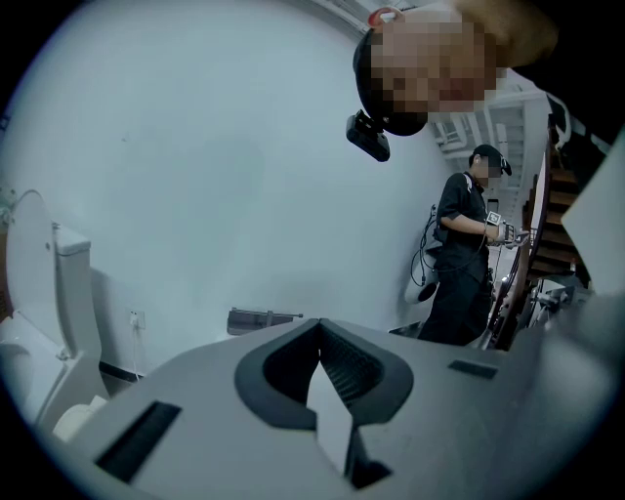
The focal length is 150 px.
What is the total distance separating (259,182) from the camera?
18.49 inches

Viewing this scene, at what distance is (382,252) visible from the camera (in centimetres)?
83.2

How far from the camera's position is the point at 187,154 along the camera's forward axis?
0.342 m

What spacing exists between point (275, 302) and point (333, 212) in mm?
448

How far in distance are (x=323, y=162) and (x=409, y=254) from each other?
0.918m

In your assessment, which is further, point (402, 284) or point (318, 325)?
point (402, 284)

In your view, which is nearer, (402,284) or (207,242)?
(207,242)

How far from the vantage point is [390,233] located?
2.787 feet

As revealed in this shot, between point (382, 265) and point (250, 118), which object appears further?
point (382, 265)

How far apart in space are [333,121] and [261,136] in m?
0.363

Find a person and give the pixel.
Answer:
(469,264)

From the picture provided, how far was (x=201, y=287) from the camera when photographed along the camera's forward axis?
0.436 metres

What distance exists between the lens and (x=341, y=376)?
0.262 ft

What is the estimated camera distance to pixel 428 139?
1.087 m

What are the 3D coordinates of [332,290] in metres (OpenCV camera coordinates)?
(0.089, 0.201, 0.686)

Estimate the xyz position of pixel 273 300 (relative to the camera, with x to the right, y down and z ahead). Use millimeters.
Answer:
(-160, 208, 563)

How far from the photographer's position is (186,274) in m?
0.405

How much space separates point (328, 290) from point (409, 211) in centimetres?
82.5
